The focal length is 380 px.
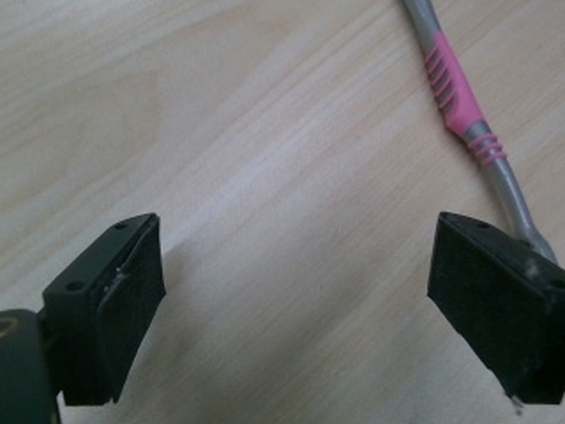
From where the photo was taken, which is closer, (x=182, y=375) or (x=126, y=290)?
(x=126, y=290)

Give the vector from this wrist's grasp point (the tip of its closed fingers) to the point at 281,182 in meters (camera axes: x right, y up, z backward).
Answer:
(-0.004, 0.016, -0.013)

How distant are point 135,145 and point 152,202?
0.068ft

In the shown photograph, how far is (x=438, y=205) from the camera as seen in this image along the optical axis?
13.1cm

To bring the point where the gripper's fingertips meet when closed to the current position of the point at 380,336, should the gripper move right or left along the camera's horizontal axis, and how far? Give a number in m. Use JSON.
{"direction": "right", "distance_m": 0.026}

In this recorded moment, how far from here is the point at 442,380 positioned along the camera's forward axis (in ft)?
0.376

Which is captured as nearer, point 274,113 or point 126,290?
point 126,290

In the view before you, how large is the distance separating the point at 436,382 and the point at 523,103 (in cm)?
10.6

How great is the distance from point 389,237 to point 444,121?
0.050m

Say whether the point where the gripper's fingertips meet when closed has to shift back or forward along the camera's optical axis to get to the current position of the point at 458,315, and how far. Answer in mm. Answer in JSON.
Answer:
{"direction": "back", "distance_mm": 24}

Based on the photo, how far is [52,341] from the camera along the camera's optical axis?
60 millimetres

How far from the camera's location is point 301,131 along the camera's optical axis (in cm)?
13.2

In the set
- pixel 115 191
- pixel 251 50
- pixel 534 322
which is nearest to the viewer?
pixel 534 322

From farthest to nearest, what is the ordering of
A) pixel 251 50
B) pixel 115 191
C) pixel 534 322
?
pixel 251 50, pixel 115 191, pixel 534 322

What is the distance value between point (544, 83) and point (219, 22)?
0.126m

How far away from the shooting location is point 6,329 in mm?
58

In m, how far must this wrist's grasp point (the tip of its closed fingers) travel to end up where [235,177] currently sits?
0.028

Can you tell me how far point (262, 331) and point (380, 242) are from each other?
46mm

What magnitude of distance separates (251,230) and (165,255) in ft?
0.090

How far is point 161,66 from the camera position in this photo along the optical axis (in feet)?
0.433

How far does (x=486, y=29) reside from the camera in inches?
6.13

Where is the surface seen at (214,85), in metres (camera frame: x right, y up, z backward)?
(-0.024, 0.044, -0.133)

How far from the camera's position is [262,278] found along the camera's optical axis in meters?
0.116

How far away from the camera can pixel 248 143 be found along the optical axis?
0.419 feet

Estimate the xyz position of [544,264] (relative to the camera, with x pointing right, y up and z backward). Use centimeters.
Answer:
(4.7, -0.9, -7.2)

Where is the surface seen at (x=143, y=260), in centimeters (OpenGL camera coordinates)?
(-3.0, -1.0, -8.1)

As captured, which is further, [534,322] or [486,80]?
[486,80]
